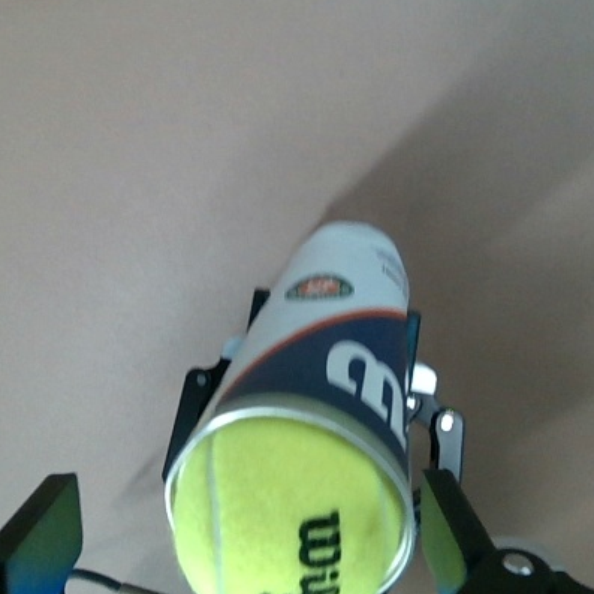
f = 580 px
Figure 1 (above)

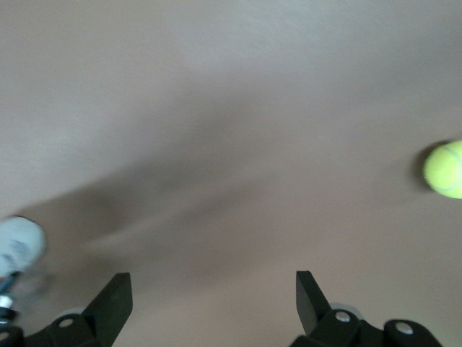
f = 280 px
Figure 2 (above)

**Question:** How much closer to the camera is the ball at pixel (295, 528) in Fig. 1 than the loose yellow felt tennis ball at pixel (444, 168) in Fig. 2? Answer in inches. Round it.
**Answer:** 6

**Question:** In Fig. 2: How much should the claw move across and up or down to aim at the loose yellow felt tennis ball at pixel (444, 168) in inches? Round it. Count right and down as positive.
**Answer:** 10, -2

